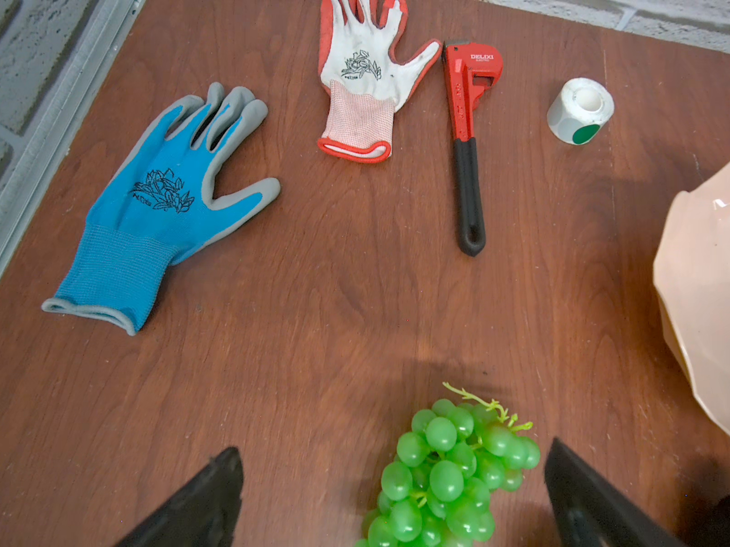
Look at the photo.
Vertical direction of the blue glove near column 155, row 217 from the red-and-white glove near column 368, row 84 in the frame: down
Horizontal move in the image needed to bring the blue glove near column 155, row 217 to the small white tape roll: right.
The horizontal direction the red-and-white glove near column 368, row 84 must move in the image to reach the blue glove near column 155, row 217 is left.
